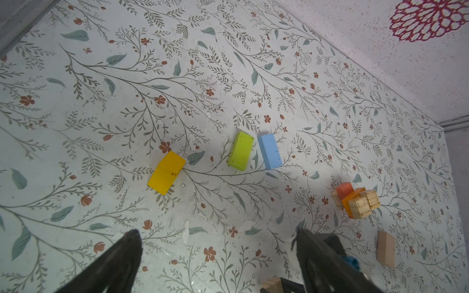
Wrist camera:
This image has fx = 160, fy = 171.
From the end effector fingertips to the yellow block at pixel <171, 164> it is 6 inches.
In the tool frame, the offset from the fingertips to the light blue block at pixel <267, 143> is 4 inches to the right, 2 inches down and 9 inches forward.
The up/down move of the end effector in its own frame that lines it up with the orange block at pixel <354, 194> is 5 inches down.
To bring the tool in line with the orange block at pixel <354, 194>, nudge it right.
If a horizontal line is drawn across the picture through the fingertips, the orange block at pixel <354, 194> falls above it.
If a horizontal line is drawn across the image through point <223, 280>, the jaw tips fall above it.
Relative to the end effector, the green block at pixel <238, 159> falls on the right.
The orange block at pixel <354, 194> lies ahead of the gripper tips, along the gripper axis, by 7 inches.
